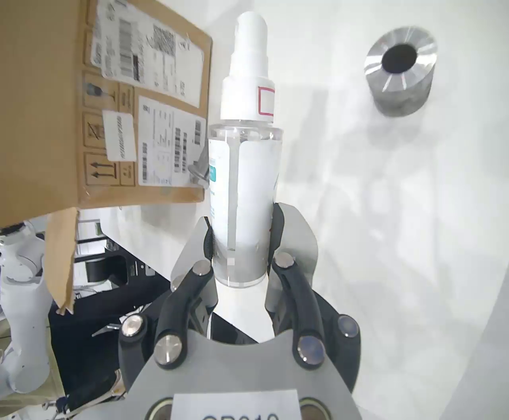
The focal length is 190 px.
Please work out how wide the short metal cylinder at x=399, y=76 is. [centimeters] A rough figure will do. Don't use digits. Four centimetres
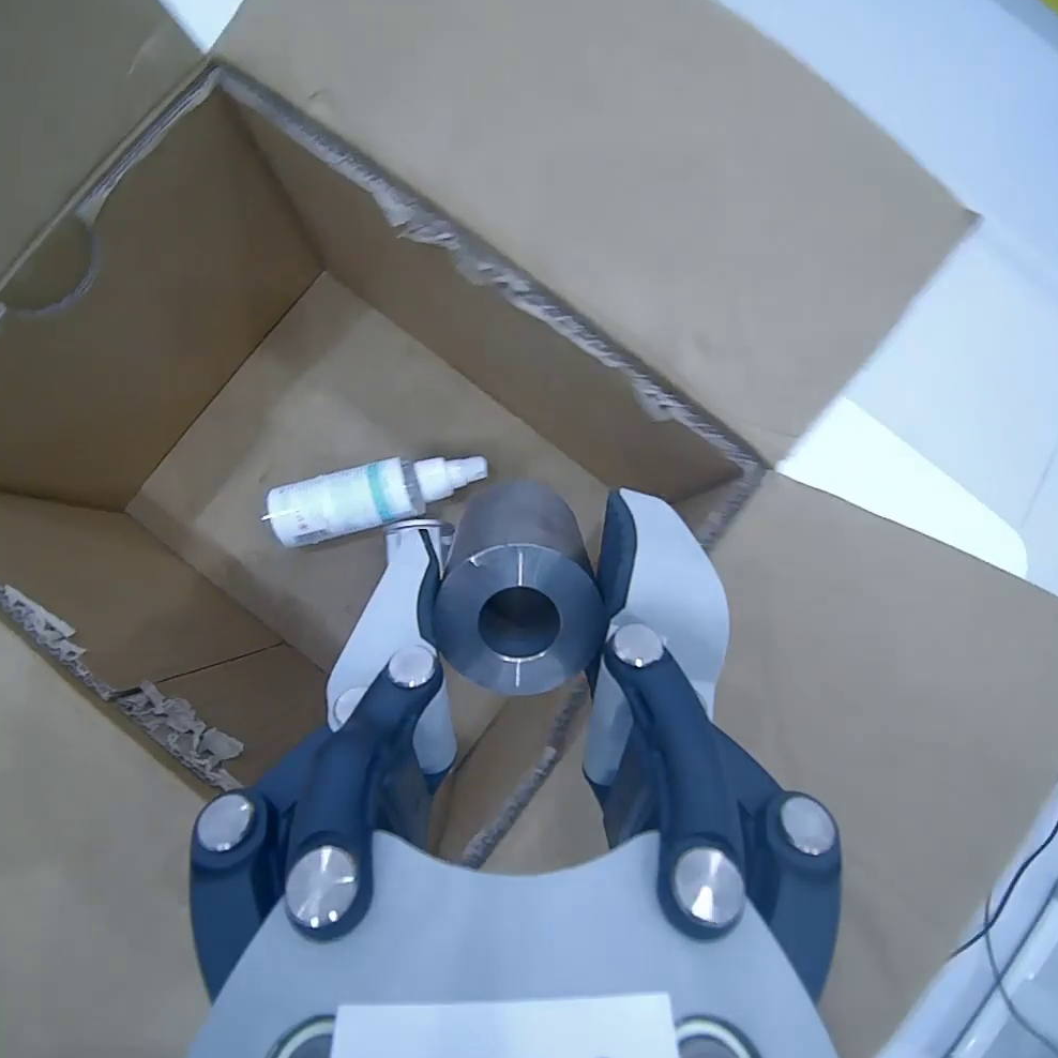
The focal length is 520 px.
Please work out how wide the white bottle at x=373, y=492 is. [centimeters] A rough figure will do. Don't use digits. Four centimetres
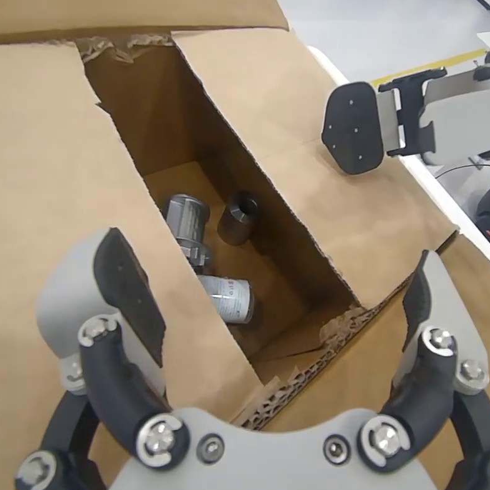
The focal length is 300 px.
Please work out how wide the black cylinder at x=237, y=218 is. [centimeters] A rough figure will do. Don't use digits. Three centimetres
